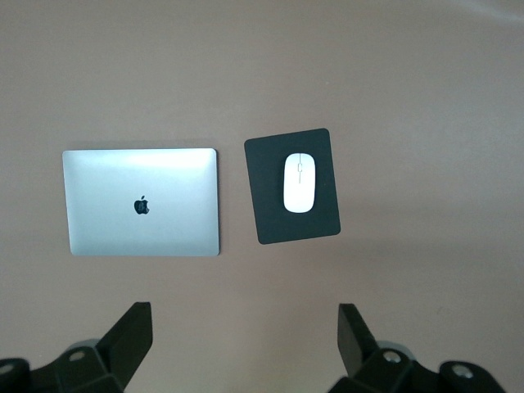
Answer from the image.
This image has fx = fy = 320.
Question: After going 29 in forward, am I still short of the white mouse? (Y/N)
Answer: N.

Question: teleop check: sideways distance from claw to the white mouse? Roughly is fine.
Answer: Right by 3 in.

